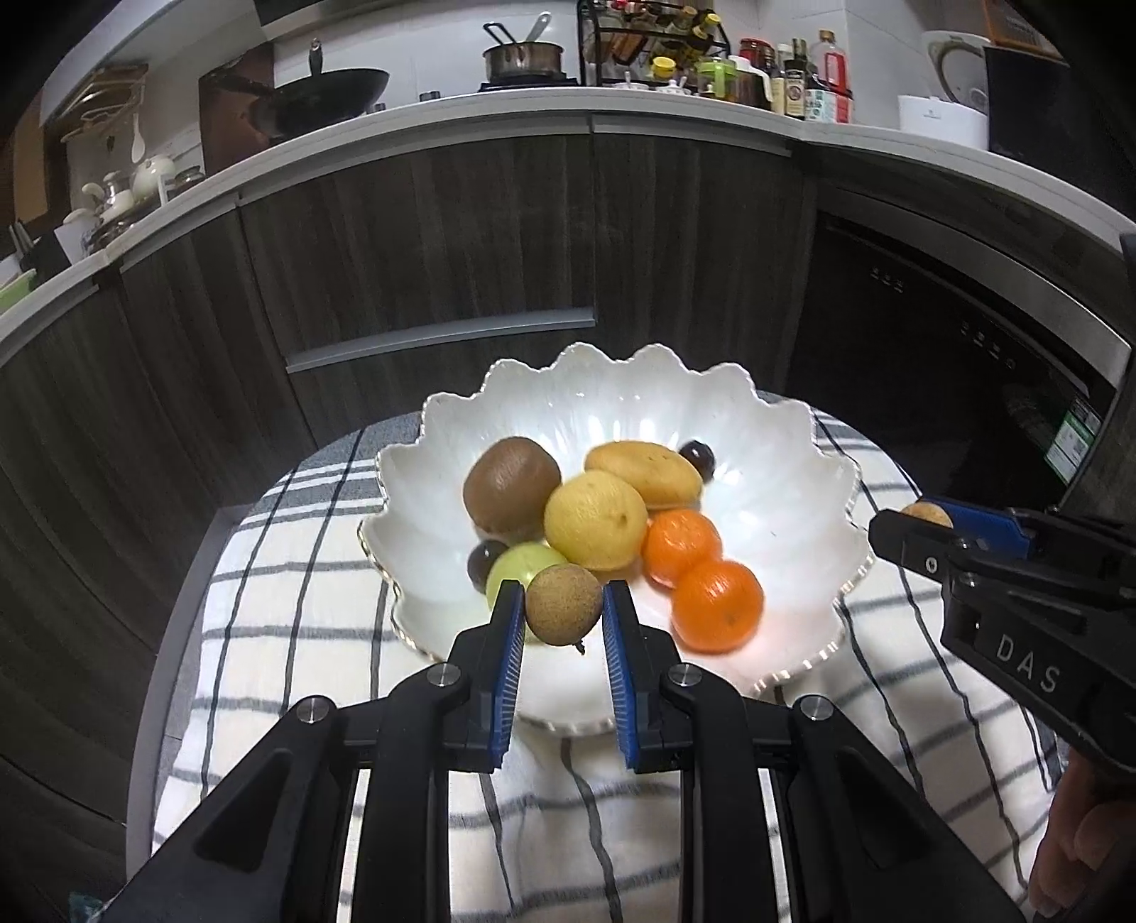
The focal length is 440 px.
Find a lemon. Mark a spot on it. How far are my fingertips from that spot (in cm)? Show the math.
Where the fingertips would meet: pixel (561, 597), depth ≈ 13.1 cm
Lemon: pixel (595, 521), depth ≈ 21.7 cm
Ahead = object depth - fingertip depth = 21.7 - 13.1 = 8.6 cm
Right of the fingertips ≈ 1.7 cm
Down from the fingertips ≈ -1.6 cm
Total distance = √(ahead² + right² + down²) = √(8.6² + 1.7² + (-1.6)²) = 8.9 cm
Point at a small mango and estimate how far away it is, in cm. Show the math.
Position in the image: (644, 472)
Edges: (605, 443), (699, 505)
Size in pixels = √((699 - 605)² + (505 - 443)²) = 113 px
Real size ≈ 7.3 cm
Distance = focal length × real size / size in pixels = 440 × 7.3 / 113 = 28.4 cm
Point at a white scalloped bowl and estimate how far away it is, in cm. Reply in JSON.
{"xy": [781, 454], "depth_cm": 27.4}
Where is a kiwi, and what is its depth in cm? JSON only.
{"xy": [512, 488], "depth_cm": 25.1}
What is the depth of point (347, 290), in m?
0.626
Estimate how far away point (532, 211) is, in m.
0.591
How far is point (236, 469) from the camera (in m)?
0.822
